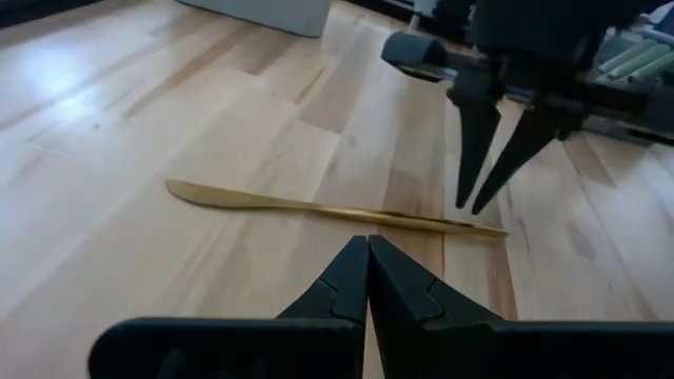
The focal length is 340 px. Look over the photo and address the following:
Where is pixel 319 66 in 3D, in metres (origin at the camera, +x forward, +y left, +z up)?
(0.356, 0.020, 0.131)

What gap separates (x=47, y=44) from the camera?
264 millimetres

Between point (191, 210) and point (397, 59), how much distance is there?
0.529 ft

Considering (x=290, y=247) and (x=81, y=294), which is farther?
(x=290, y=247)

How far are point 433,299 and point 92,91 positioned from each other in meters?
0.275

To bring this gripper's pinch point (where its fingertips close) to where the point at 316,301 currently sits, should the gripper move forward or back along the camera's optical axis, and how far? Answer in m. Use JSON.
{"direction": "back", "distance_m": 0.046}

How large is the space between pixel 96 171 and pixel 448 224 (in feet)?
0.708

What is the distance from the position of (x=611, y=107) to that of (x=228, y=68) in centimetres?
28.4

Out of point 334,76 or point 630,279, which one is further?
point 334,76

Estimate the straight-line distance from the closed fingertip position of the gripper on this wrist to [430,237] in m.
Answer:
0.119

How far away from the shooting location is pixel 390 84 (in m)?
0.368

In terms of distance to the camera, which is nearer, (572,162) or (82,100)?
(82,100)

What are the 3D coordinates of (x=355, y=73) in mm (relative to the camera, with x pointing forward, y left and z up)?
(367, -17, 128)

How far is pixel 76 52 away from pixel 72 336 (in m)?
0.238

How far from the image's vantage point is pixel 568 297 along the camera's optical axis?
210 millimetres

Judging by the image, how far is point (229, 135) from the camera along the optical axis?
0.789 ft

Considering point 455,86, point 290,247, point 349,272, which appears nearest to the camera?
point 349,272

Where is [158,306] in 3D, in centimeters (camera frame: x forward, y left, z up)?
(14.6, 7.8, -4.9)

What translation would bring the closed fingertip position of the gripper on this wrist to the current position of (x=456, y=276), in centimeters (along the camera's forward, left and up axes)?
(9.1, -5.9, -3.0)

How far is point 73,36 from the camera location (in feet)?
0.927

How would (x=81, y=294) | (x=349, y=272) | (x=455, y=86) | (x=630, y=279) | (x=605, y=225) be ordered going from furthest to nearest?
(x=605, y=225), (x=630, y=279), (x=455, y=86), (x=81, y=294), (x=349, y=272)

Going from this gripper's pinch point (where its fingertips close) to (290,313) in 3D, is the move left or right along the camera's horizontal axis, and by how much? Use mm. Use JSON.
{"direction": "left", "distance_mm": 19}

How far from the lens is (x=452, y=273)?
0.658ft

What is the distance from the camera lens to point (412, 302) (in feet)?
0.211

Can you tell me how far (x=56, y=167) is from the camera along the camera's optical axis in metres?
0.185

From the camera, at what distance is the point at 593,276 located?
0.229 meters

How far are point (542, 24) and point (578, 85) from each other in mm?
44
